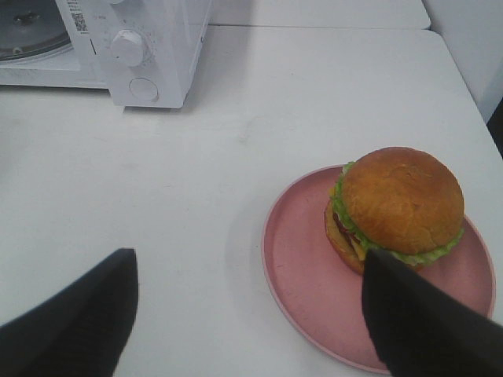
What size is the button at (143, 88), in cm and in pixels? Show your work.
Actual size ≈ 3.6 cm
Edges: (130, 84), (158, 94)
Size in pixels = √((158 − 130)² + (94 − 84)²) = 30 px
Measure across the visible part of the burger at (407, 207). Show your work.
Actual size ≈ 11.9 cm
Edges: (325, 214), (463, 203)
Size in pixels = √((463 − 325)² + (214 − 203)²) = 138 px
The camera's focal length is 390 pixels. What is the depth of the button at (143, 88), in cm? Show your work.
Depth = focal length × actual size / size in pixels = 390 × 3.6 / 30 = 46.8 cm
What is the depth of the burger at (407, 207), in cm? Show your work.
Depth = focal length × actual size / size in pixels = 390 × 11.9 / 138 = 33.6 cm
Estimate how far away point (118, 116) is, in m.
0.533
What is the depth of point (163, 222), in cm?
41.7
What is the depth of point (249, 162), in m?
0.476
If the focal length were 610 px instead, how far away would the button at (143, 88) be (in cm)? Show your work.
Depth = focal length × actual size / size in pixels = 610 × 3.6 / 30 = 73.2 cm
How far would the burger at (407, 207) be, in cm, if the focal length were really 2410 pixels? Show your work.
Depth = focal length × actual size / size in pixels = 2410 × 11.9 / 138 = 207.8 cm
